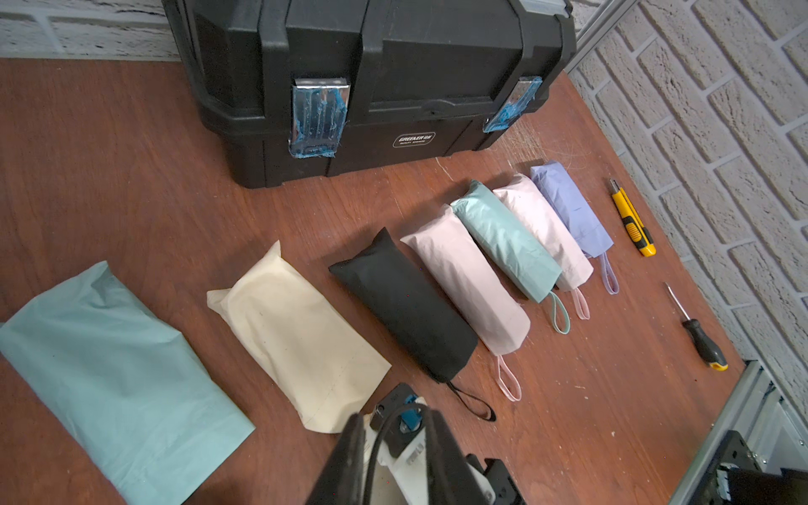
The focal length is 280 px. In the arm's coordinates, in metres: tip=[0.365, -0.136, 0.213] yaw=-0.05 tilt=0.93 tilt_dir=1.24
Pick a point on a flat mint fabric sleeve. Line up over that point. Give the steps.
Flat mint fabric sleeve: pixel (113, 393)
Where the gripper would land: (326, 402)
Gap right in the picture ≈ -0.152 m
Gap up in the picture ≈ 0.007 m
Picture right, in the arm's axes = (cos(yaw), sin(yaw)) = (cos(-0.05), sin(-0.05)) = (0.999, -0.050)
Picture up, in the arm's axes = (-sin(yaw), cos(yaw)) = (0.050, 0.999)
Move = gap right × picture right + gap up × picture up = -0.152 × (0.999, -0.050) + 0.007 × (0.050, 0.999) = (-0.151, 0.015) m
Goal = tip + move = (0.365, -0.136) + (-0.151, 0.015) = (0.214, -0.121) m
Length of the move = √((-0.151)² + 0.015²) = 0.152 m
Already lined up (within 0.02 m)? 0.152 ≥ 0.02, so no
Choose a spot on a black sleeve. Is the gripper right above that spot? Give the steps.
Black sleeve: pixel (407, 309)
Where the gripper would land: (326, 402)
Gap right in the picture ≈ 0.072 m
Gap up in the picture ≈ 0.082 m
Picture right, in the arm's axes = (cos(yaw), sin(yaw)) = (cos(-0.05), sin(-0.05)) = (0.999, -0.050)
Picture up, in the arm's axes = (-sin(yaw), cos(yaw)) = (0.050, 0.999)
Move = gap right × picture right + gap up × picture up = 0.072 × (0.999, -0.050) + 0.082 × (0.050, 0.999) = (0.076, 0.078) m
Goal = tip + move = (0.365, -0.136) + (0.076, 0.078) = (0.441, -0.058) m
Length of the move = √(0.076² + 0.078²) = 0.109 m
Lined up (within 0.02 m)? 0.109 ≥ 0.02, so no
